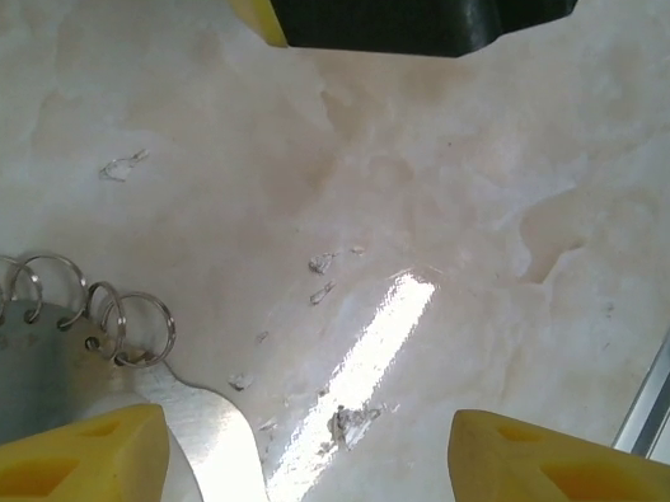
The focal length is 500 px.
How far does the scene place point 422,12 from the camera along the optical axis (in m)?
0.076

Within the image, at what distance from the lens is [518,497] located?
0.068m

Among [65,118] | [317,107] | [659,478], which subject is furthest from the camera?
[317,107]

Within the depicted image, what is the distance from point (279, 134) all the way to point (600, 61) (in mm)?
151

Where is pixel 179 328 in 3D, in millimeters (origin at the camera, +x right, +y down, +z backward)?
(-50, 25, -157)

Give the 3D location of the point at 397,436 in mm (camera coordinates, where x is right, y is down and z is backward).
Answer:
(22, 66, -180)

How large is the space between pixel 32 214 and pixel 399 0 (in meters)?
0.125

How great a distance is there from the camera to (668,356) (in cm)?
22.4

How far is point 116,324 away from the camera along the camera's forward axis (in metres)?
0.151

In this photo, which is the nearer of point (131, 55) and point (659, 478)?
point (659, 478)

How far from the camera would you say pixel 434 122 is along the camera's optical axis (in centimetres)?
19.3

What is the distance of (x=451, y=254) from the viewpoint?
0.192 metres

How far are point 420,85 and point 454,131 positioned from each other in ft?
0.072

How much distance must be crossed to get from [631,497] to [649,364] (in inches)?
7.11

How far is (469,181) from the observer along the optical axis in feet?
0.645

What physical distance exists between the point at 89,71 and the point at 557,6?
13.7 cm

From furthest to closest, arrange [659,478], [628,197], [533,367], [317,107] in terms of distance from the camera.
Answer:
[628,197]
[533,367]
[317,107]
[659,478]

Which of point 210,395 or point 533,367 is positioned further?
point 533,367

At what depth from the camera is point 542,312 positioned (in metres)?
0.204

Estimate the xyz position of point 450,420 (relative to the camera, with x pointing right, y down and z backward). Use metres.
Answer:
(0.042, 0.062, -0.187)

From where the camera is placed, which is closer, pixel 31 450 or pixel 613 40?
pixel 31 450

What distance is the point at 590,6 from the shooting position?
22.4 centimetres

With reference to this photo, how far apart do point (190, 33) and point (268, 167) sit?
0.052m
